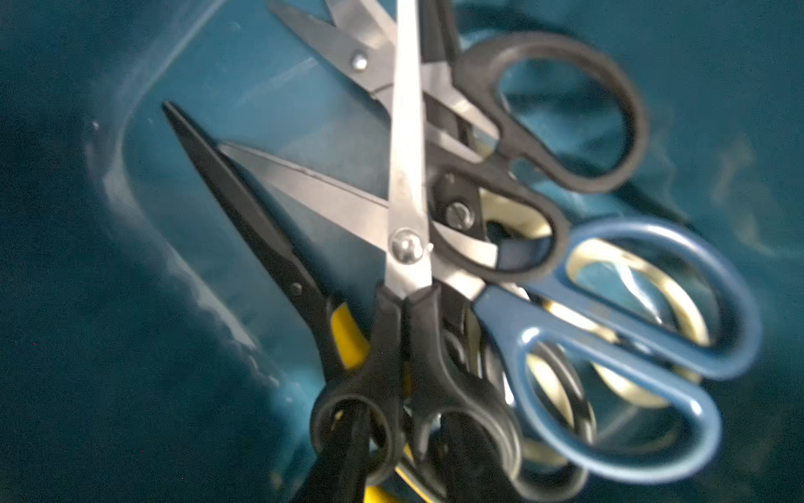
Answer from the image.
<question>How far is it from the fingertips to the blade at (331, 42)?</question>
<answer>115 millimeters.</answer>
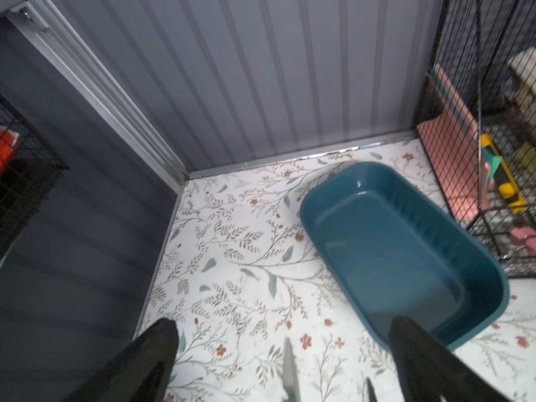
<question>How far is it from the fingertips to the blade at (291, 383)?</question>
<answer>266 millimeters.</answer>
